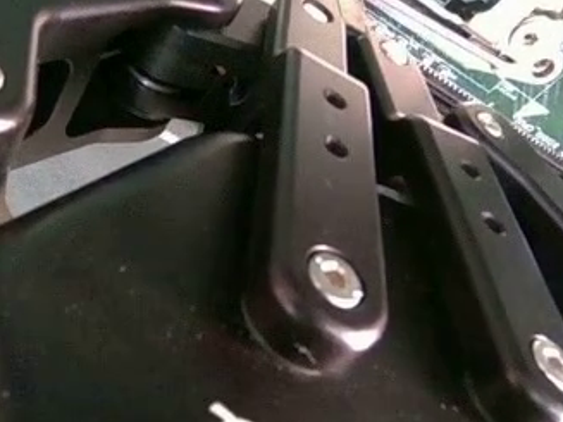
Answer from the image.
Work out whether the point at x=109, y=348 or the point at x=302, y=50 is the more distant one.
The point at x=302, y=50.
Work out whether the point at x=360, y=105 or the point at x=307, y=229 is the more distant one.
The point at x=360, y=105.
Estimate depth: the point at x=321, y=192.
Roughly 75 mm.
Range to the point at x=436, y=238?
Roughly 85 mm.
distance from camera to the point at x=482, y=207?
Roughly 89 mm.
